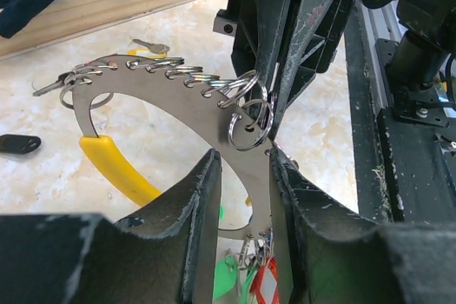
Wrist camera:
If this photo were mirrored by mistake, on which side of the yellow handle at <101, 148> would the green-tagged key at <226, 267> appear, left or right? left
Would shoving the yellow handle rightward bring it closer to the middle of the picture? yes
